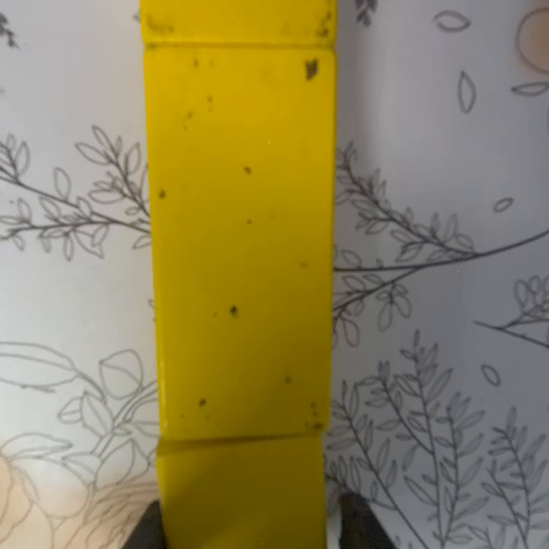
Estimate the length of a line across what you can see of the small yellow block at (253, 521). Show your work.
Physical size ≈ 2.9 cm
Edge pixels: (164, 526), (325, 518)
Size in the image = sqrt((325 - 164)^2 + (526 - 518)^2) = 161 px
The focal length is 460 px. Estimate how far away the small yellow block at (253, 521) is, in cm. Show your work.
Distance = focal length * physical size / size in the image = 460 * 2.9 / 161 = 8.3 cm
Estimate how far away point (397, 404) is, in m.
0.099
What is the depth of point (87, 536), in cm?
9.9
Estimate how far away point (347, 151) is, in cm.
9.0
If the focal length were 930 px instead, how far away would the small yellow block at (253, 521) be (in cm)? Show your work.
Distance = focal length * physical size / size in the image = 930 * 2.9 / 161 = 16.8 cm
